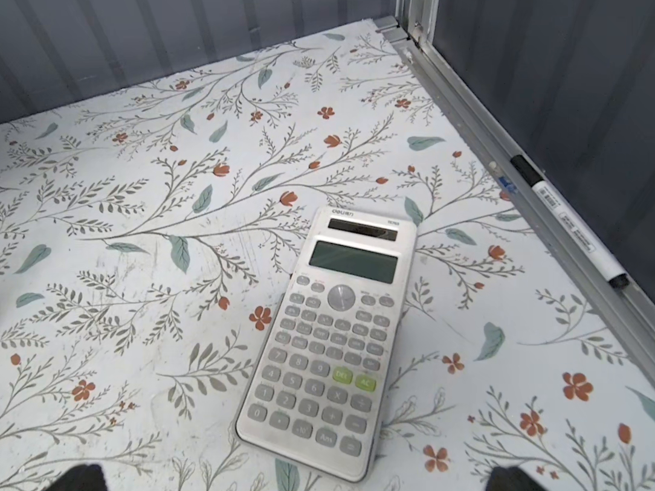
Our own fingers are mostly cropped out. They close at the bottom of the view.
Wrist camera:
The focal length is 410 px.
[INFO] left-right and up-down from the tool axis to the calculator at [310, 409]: right by 6 millimetres and down by 96 millimetres
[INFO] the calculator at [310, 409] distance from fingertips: 150 millimetres
